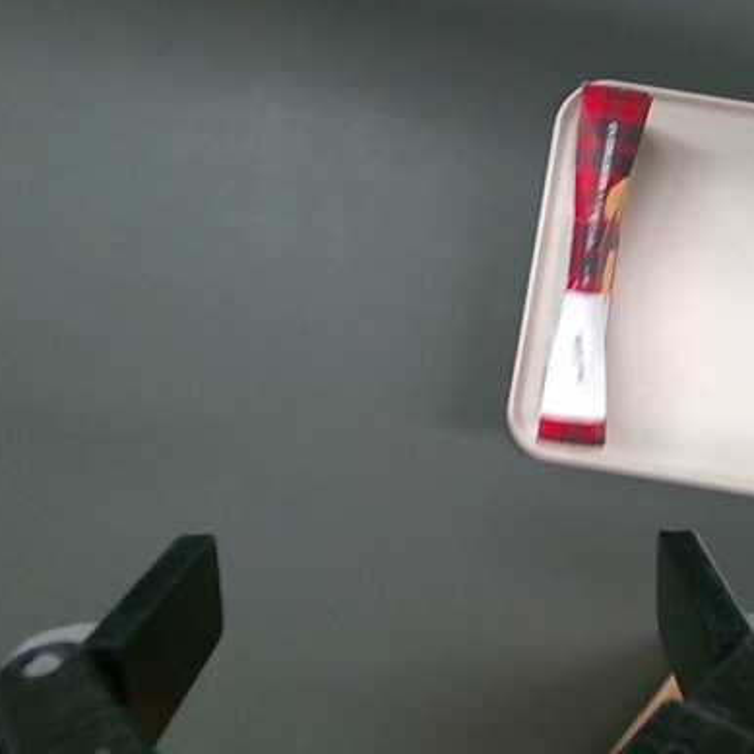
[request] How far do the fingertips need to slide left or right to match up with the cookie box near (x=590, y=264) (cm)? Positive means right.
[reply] 7
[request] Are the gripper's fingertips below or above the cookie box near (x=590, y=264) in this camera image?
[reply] below
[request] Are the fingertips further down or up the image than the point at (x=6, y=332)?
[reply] down
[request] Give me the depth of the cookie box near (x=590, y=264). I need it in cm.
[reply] 43
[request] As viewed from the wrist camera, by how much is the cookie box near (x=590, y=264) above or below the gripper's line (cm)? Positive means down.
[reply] -3
